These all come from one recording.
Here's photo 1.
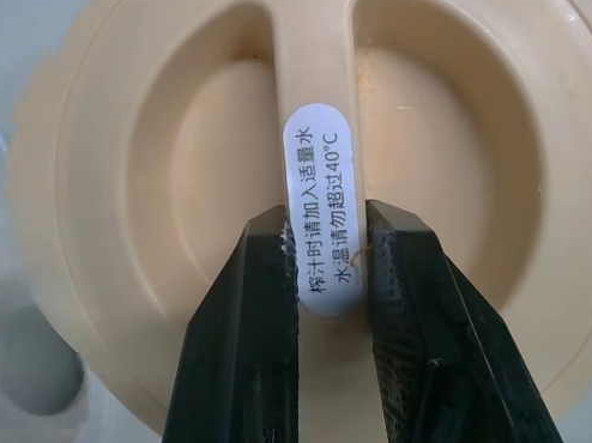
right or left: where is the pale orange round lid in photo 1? Right
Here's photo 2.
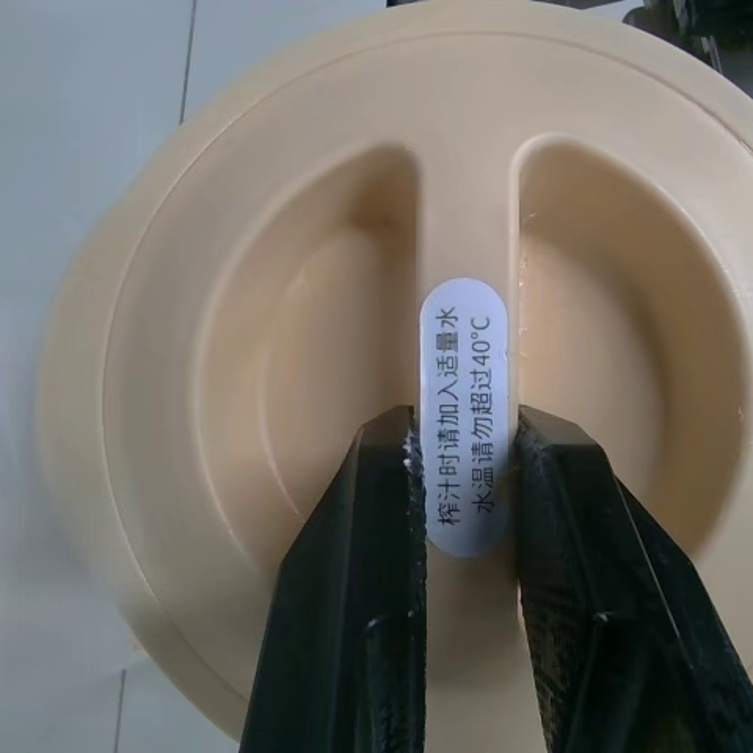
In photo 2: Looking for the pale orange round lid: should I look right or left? Right
